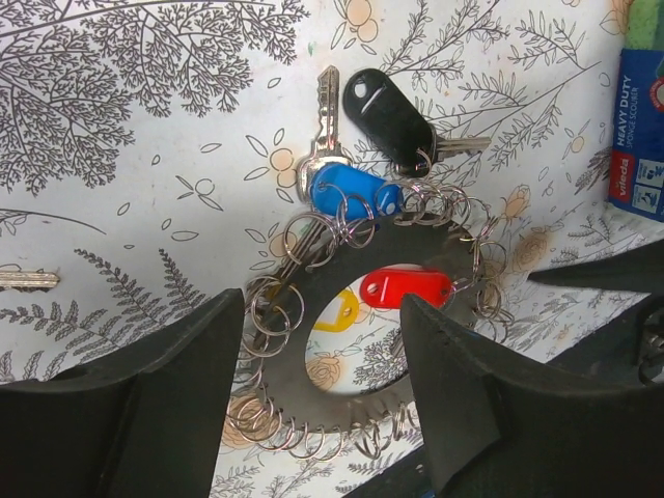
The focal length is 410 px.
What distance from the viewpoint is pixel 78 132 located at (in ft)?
0.426

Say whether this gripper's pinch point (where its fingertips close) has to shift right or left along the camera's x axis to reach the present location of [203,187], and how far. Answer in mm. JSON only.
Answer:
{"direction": "left", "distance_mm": 44}

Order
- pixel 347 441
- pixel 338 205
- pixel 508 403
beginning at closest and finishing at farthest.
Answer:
pixel 508 403 < pixel 338 205 < pixel 347 441

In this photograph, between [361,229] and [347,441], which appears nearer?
[361,229]

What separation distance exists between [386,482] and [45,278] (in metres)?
0.259

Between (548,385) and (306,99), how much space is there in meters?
0.127

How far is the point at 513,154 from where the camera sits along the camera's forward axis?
0.206 meters

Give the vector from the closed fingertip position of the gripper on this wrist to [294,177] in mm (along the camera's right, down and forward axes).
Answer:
(-11, -48, 16)

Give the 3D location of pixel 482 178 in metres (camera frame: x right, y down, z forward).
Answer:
(0.080, -0.037, 0.205)

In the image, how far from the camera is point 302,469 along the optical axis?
0.807 feet

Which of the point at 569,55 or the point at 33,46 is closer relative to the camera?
the point at 33,46

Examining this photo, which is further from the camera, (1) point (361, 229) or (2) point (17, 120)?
(1) point (361, 229)

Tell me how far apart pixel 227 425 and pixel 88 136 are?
15.0 centimetres

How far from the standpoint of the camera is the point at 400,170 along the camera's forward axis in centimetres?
18.1

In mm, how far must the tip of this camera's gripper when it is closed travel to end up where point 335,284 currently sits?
38

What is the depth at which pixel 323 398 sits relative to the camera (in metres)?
0.223

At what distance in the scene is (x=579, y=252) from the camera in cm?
26.4

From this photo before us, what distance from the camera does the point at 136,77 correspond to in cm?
13.0

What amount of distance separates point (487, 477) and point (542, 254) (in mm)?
210

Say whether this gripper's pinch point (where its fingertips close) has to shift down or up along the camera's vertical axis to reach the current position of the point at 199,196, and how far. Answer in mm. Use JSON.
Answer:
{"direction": "up", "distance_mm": 39}

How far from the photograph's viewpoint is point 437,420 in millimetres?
102

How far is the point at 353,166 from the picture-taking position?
6.79 inches

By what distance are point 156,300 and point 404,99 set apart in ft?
0.426

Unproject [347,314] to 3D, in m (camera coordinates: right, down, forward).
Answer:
(0.012, 0.032, 0.207)

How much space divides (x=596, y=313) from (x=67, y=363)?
342 mm

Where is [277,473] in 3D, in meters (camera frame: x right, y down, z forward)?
(-0.027, 0.130, 0.239)

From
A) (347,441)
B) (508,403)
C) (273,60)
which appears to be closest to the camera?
(508,403)
